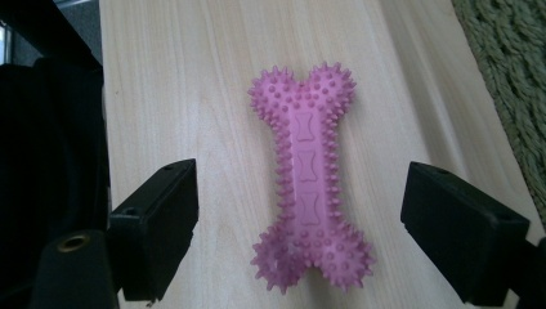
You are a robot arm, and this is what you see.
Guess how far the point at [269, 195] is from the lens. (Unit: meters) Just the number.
0.166
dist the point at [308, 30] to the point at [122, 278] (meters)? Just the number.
0.177
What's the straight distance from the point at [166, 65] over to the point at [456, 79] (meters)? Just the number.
0.188
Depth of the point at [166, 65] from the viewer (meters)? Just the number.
0.196
